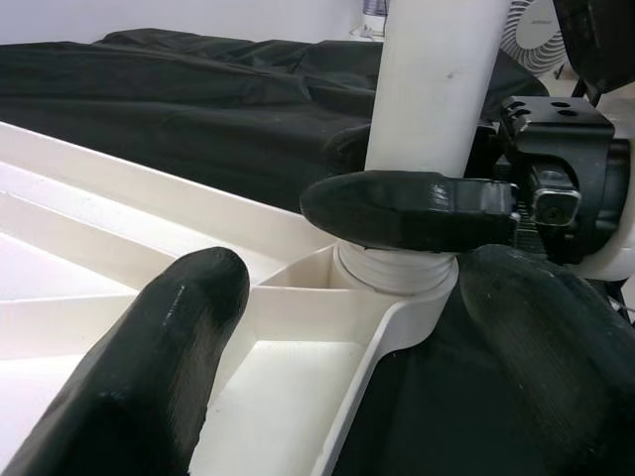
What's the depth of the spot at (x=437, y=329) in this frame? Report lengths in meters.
About 0.202m

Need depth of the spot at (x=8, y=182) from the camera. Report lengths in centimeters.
About 26.6cm

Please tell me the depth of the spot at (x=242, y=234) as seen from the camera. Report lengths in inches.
About 8.9in

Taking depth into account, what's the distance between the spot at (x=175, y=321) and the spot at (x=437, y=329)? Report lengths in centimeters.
About 16.4cm

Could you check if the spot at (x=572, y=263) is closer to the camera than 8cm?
No

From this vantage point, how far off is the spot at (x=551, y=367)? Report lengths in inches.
About 2.6in

